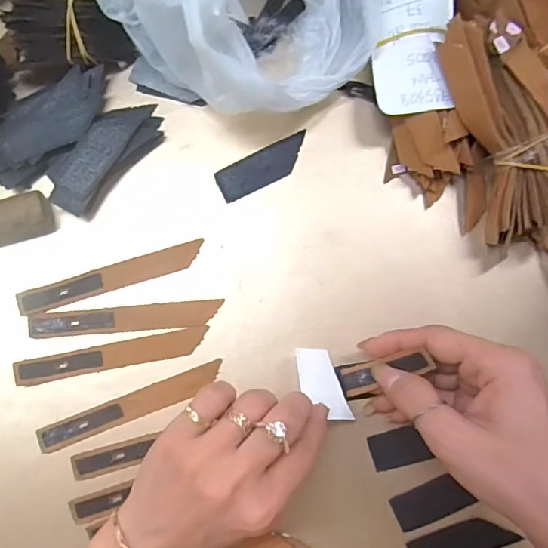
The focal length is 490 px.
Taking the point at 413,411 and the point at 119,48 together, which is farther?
the point at 119,48

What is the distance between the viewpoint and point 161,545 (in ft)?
0.748

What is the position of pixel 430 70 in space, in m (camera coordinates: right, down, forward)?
(0.091, -0.120, 0.317)

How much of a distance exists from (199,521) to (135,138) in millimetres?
232

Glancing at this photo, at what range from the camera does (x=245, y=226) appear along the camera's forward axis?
323mm

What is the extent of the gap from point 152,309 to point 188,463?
118 mm

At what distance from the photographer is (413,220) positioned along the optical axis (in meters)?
0.332

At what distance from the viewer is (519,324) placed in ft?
1.060

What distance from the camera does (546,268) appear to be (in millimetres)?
335

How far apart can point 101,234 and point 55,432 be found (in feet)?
0.438

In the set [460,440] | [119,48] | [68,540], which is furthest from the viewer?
[119,48]

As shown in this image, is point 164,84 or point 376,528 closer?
point 376,528

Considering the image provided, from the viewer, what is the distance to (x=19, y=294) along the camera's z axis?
30.3cm

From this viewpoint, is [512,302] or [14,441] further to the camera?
[512,302]

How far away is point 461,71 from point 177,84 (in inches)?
6.66

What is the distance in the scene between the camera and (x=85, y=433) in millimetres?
294

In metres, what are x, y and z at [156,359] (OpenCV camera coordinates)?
(-0.076, 0.056, 0.305)

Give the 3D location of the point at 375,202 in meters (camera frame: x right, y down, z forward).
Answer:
(0.065, -0.045, 0.333)

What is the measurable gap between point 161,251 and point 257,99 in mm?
109

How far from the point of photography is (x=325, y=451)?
0.302 meters

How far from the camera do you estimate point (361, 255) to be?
32.9cm

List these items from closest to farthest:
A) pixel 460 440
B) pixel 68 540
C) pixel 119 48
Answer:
pixel 460 440 → pixel 68 540 → pixel 119 48

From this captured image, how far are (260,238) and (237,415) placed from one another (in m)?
0.130
